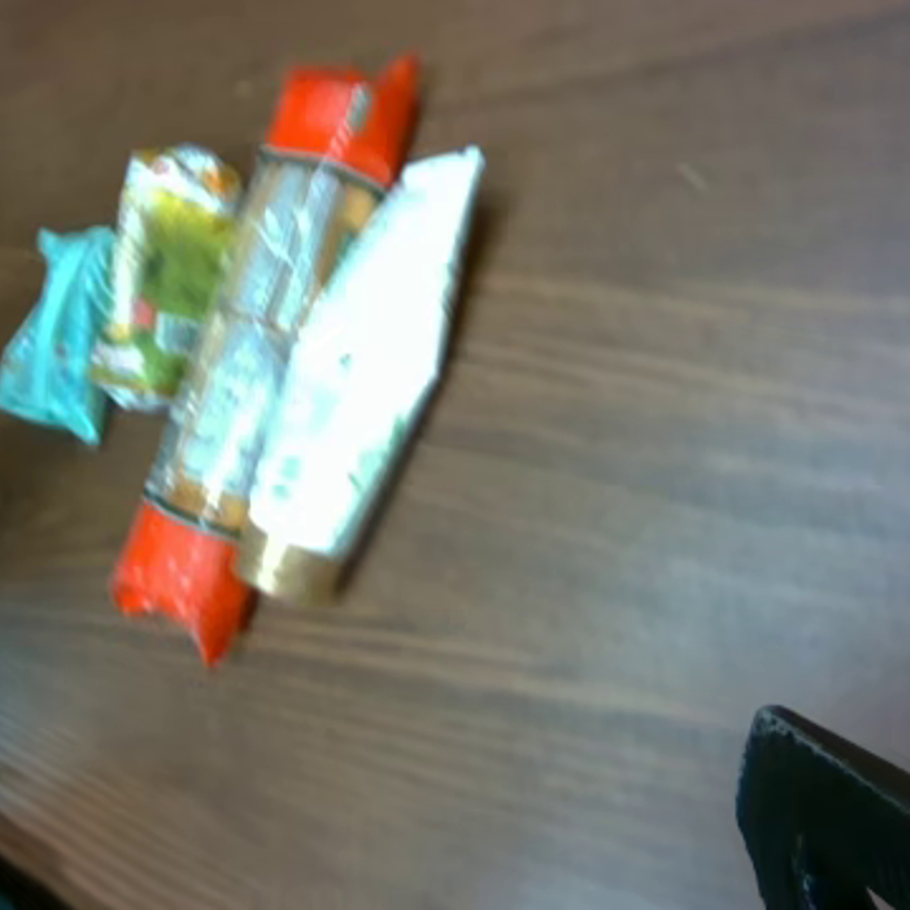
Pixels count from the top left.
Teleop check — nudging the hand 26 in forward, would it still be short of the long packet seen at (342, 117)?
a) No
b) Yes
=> a
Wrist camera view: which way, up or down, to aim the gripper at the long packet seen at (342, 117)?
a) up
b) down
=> a
